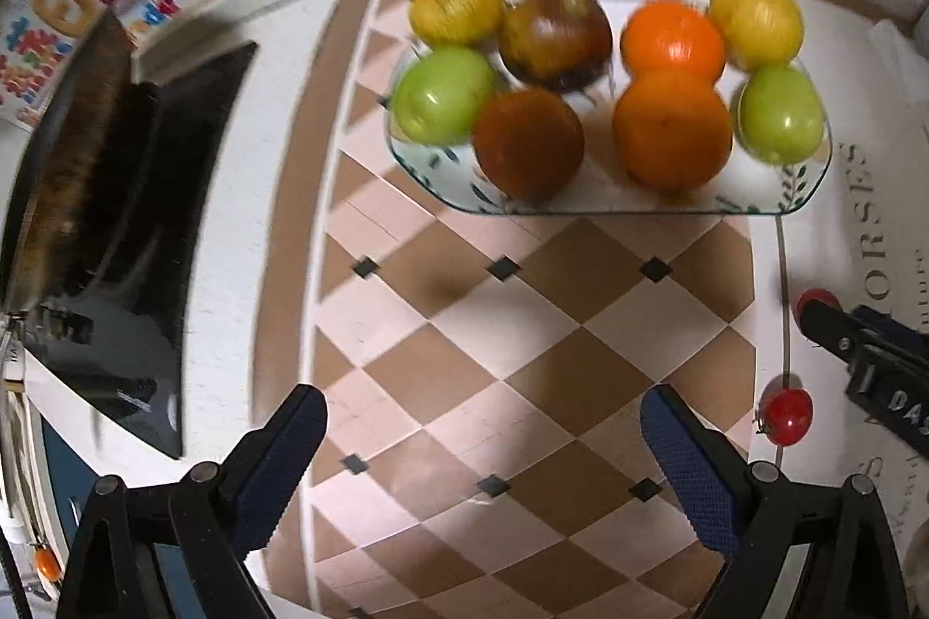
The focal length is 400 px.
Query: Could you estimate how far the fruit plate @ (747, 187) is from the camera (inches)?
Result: roughly 7.2 in
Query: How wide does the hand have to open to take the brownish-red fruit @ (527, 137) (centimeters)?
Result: roughly 5.1 cm
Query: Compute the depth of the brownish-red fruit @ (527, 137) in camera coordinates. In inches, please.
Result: roughly 6.6 in
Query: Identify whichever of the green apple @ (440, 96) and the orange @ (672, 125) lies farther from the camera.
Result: the green apple
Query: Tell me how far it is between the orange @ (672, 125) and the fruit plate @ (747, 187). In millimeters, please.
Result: roughly 71 mm
